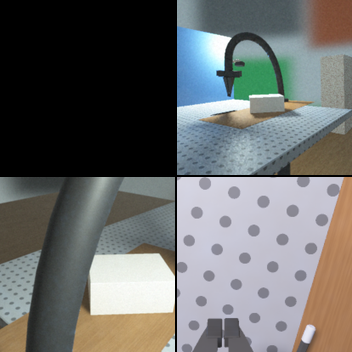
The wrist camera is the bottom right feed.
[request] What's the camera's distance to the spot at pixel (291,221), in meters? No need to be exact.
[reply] About 0.23 meters from the camera.
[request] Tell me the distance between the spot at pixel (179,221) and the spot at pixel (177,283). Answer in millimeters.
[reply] They're about 52 millimeters apart.
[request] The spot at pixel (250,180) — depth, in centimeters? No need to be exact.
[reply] 22 centimeters from the camera.
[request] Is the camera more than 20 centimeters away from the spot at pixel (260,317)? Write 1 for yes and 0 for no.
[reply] 1
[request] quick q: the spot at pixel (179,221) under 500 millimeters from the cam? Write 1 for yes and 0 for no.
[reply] 1
